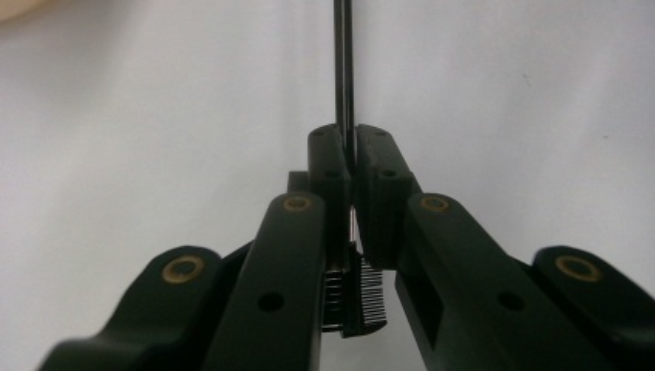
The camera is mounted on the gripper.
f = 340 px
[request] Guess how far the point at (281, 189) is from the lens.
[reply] About 0.128 m.
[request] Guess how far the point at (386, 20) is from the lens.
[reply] About 0.134 m.
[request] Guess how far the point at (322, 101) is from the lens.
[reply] About 0.131 m.
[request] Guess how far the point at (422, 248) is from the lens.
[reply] About 0.071 m.
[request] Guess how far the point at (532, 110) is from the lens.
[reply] About 0.134 m.
